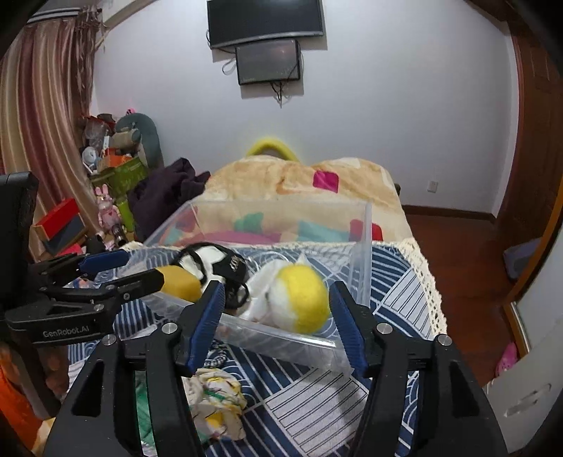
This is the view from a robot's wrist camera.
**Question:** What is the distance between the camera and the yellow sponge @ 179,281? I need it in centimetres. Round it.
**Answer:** The camera is 20 cm from the yellow sponge @ 179,281.

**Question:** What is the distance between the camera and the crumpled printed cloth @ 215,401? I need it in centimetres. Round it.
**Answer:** The camera is 11 cm from the crumpled printed cloth @ 215,401.

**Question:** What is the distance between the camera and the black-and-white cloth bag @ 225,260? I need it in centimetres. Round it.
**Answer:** The camera is 24 cm from the black-and-white cloth bag @ 225,260.

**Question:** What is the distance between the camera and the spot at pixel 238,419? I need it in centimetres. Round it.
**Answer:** The camera is 11 cm from the spot at pixel 238,419.

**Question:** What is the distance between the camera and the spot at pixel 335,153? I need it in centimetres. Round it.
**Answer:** The camera is 139 cm from the spot at pixel 335,153.

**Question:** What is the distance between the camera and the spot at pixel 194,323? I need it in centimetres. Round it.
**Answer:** The camera is 8 cm from the spot at pixel 194,323.

